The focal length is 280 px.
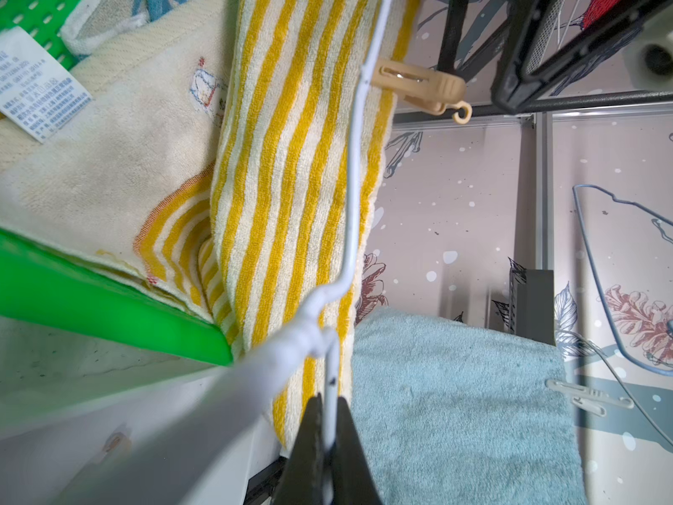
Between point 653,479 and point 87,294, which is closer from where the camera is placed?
point 87,294

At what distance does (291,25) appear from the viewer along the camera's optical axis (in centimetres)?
16.6

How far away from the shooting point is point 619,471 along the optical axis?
50.3cm

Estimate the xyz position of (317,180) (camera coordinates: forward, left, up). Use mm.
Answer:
(164, 11, 39)

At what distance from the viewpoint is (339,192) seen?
16.3 centimetres

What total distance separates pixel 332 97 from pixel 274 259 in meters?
0.093

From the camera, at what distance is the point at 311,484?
0.202ft

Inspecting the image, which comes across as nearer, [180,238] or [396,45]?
[396,45]

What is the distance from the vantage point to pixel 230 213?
16.6 cm

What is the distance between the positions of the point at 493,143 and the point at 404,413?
642mm

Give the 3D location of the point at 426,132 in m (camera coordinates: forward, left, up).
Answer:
(0.786, -0.247, 0.309)

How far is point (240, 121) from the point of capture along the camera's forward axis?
0.560ft

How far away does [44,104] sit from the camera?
0.442ft

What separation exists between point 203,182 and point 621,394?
2.454 ft

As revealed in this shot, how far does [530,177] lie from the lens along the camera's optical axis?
26.26 inches

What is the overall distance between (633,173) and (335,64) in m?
0.772

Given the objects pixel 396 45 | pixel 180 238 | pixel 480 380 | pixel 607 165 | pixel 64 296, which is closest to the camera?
pixel 64 296

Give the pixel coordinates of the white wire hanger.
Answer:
[355, 175]
